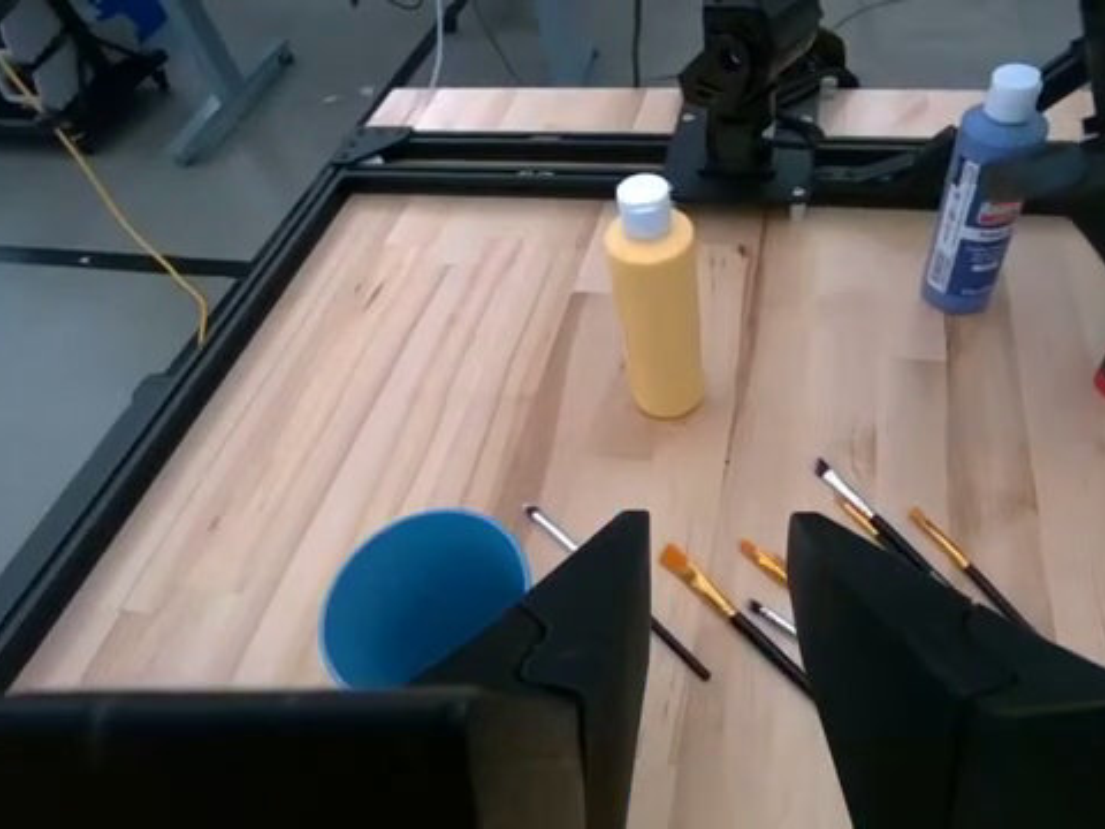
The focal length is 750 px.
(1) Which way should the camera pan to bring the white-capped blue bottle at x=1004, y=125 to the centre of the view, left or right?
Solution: Right
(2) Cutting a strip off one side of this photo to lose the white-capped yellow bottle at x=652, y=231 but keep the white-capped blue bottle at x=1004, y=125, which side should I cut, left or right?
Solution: Left
